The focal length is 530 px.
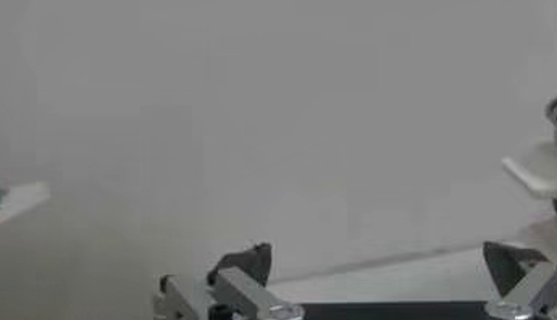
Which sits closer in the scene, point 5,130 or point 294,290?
point 294,290

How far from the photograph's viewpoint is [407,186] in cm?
68.6

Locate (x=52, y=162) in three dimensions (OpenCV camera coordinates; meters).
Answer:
(-0.298, 0.002, 0.757)

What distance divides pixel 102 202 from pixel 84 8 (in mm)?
256

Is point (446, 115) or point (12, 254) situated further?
point (12, 254)

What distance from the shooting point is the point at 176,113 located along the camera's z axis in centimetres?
71.1

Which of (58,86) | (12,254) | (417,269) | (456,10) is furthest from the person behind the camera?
(12,254)

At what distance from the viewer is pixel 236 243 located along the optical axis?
2.438 feet

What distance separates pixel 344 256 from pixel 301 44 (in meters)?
0.287

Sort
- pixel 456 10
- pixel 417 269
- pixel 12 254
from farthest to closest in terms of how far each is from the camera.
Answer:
pixel 12 254, pixel 417 269, pixel 456 10

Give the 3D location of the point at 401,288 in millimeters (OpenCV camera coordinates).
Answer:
(148, 154, 633)

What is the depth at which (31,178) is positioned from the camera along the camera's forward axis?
2.519 feet

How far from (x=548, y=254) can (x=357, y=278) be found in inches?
14.08

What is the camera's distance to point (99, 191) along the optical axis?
0.756 m

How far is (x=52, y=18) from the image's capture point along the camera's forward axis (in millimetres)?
706

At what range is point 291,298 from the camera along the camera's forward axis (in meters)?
0.683

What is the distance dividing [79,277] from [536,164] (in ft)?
2.153

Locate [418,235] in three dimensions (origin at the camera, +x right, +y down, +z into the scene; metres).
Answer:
(0.189, 0.100, 0.699)

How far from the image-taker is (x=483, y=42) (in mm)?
625

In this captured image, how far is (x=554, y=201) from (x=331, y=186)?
1.165 feet

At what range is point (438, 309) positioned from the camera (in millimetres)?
173

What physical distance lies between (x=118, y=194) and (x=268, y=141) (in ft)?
0.719
